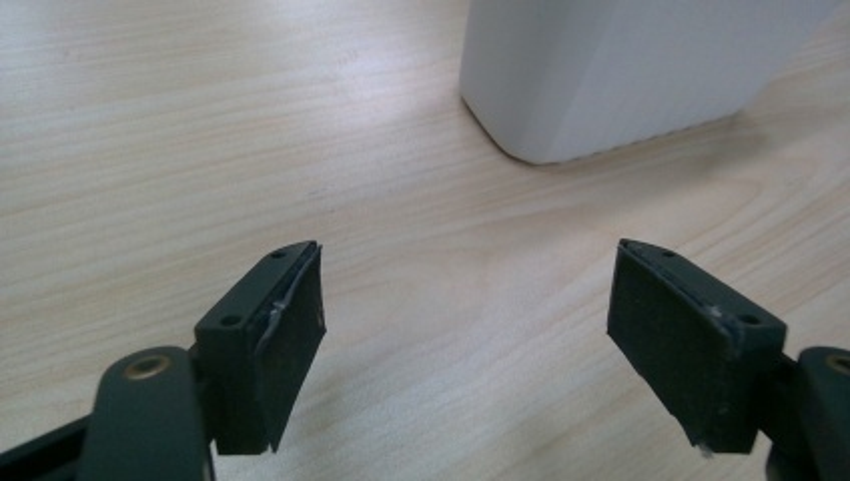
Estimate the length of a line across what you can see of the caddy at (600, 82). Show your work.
Real span ≈ 14.0 cm
Opposite edges: (460, 82), (768, 82)
Span in the image = 768 - 460 = 308 px
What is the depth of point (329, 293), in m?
0.141
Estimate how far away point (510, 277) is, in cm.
15.0
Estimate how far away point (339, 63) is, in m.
0.211
